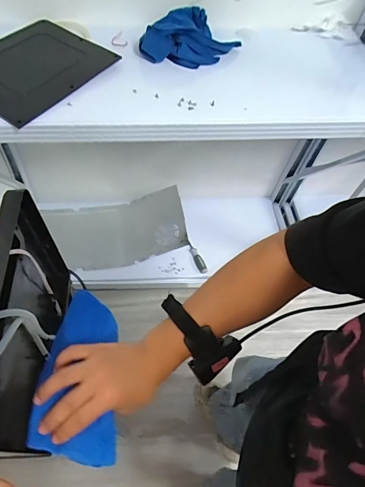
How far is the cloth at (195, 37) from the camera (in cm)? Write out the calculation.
Endpoints: (138, 45), (241, 45)
Real size ≈ 26.3 cm
Size in pixels = 241 - 138 = 103 px
Focal length ≈ 350 px
Depth = focal length * real size / size in pixels = 350 * 26.3 / 103 = 89.4 cm
